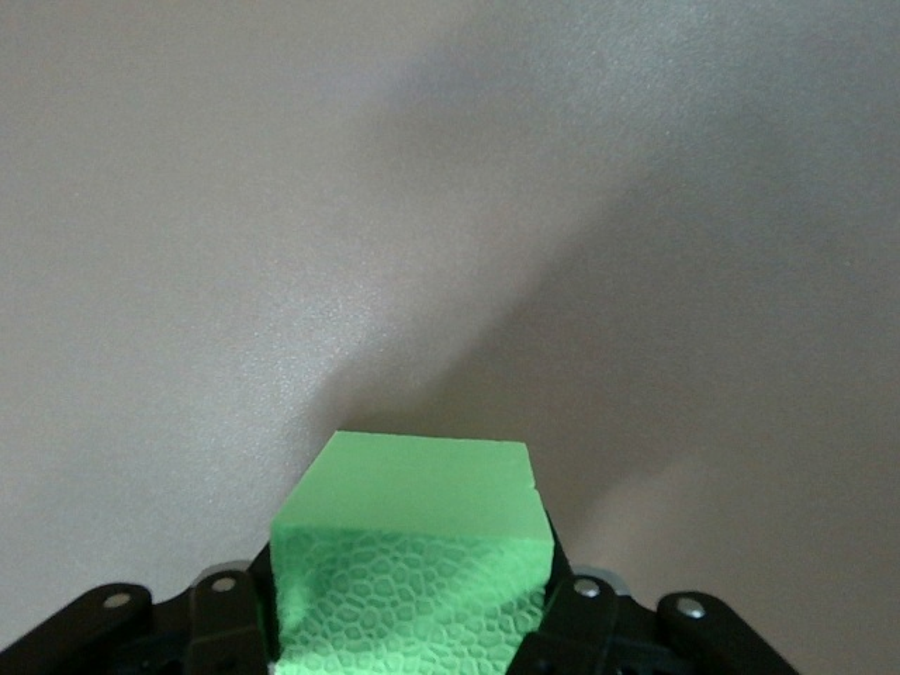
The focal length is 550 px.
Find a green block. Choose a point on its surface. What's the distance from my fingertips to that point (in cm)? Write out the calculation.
Where the fingertips would meet: at (420, 549), depth ≈ 16.4 cm
Green block: at (414, 542), depth ≈ 11.1 cm
Forward = object depth - fingertip depth = 11.1 - 16.4 = -5.3 cm
Right of the fingertips ≈ 0.2 cm
Down from the fingertips ≈ -2.2 cm
Total distance = sqrt(forward^2 + right^2 + down^2) = sqrt((-5.3)^2 + 0.2^2 + (-2.2)^2) = 5.7 cm
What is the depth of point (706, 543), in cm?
17.6
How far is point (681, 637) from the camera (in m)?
0.097
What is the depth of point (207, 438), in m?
0.175
